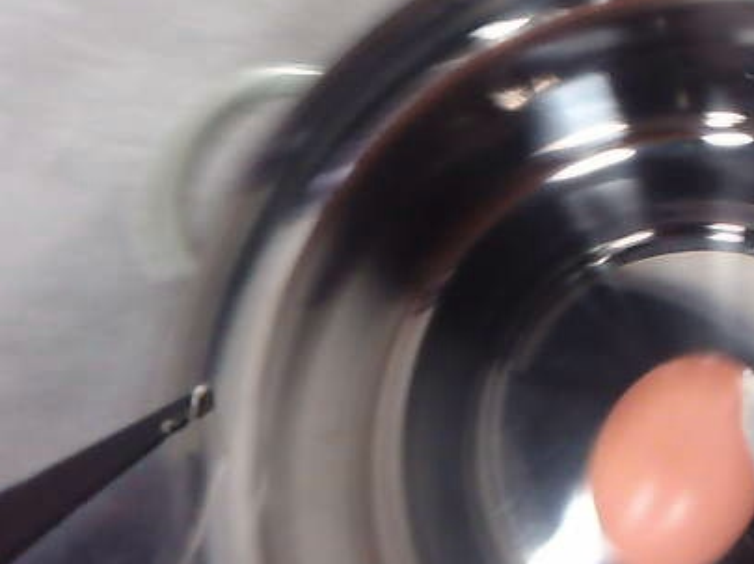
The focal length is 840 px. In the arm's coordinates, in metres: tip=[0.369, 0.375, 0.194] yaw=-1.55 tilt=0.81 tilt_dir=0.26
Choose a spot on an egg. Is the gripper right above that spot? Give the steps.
Egg: pixel (678, 470)
Spot straight below the gripper: (604, 519)
Offset right in the picture ≈ 0.027 m
Offset up in the picture ≈ 0.002 m
Picture right, in the arm's axes = (cos(yaw), sin(yaw)) = (cos(-1.55), sin(-1.55)) = (0.021, -1.000)
Picture up, in the arm's axes = (-sin(yaw), cos(yaw)) = (1.000, 0.021)
Move = offset right * picture right + offset up * picture up = 0.027 * (0.021, -1.000) + 0.002 * (1.000, 0.021) = (0.003, -0.027) m
New position = tip + move = (0.369, 0.375) + (0.003, -0.027) = (0.372, 0.348) m
Distance to move = sqrt(0.003^2 + (-0.027)^2) = 0.027 m
Lined up (within 0.02 m)? 0.027 >= 0.02, so no
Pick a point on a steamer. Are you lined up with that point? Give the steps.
Steamer: pixel (436, 362)
Spot straight below the gripper: (604, 519)
Offset right in the picture ≈ -0.041 m
Offset up in the picture ≈ 0.039 m
Picture right, in the arm's axes = (cos(yaw), sin(yaw)) = (cos(-1.55), sin(-1.55)) = (0.021, -1.000)
Picture up, in the arm's axes = (-sin(yaw), cos(yaw)) = (1.000, 0.021)
Move = offset right * picture right + offset up * picture up = -0.041 * (0.021, -1.000) + 0.039 * (1.000, 0.021) = (0.038, 0.042) m
New position = tip + move = (0.369, 0.375) + (0.038, 0.042) = (0.407, 0.417) m
Distance to move = sqrt(0.038^2 + 0.042^2) = 0.057 m
Lined up (within 0.02 m)? 0.057 >= 0.02, so no
